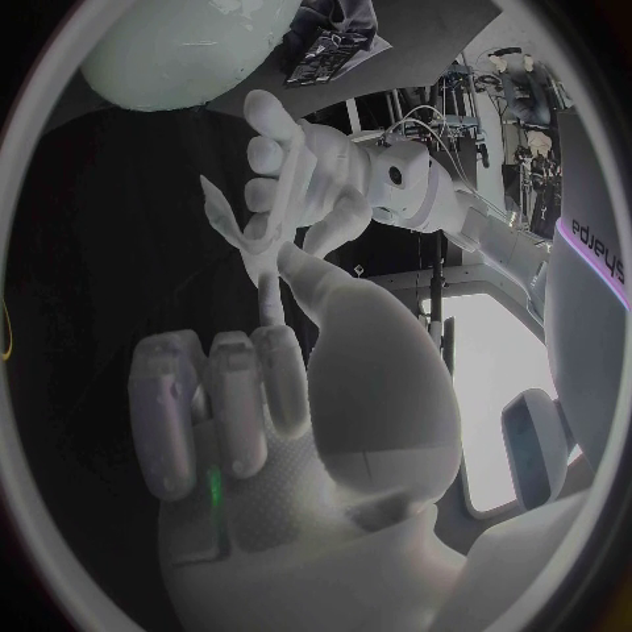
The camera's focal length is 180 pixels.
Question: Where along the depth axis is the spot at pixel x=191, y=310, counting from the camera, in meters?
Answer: 0.520 meters

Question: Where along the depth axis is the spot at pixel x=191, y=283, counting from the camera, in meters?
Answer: 0.519 meters

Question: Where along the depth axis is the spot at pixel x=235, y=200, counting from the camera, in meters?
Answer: 0.690 meters

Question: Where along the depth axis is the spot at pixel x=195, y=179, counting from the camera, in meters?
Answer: 0.492 meters

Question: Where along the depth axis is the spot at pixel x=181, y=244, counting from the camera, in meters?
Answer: 0.473 meters

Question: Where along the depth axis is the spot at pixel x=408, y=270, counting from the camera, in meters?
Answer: 2.708 meters

